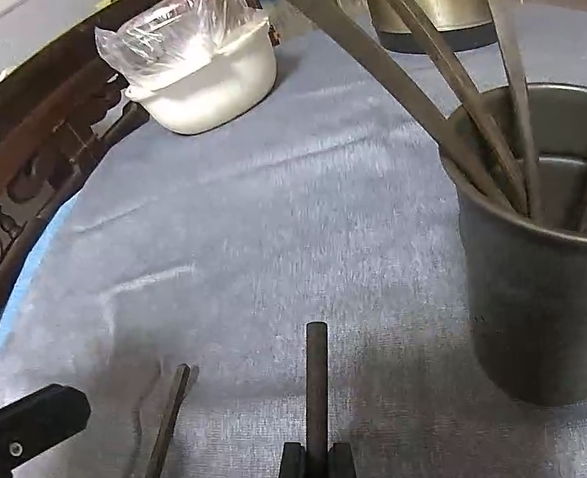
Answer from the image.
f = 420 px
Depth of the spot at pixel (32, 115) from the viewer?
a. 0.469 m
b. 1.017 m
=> a
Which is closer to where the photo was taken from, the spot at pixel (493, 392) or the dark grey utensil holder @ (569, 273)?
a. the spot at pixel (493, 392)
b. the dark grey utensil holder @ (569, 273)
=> b
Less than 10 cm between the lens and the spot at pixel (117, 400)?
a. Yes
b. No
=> b
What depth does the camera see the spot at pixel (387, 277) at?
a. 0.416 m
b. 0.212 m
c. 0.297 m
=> b
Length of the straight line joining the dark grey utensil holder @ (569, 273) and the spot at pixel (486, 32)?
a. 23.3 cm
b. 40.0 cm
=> b
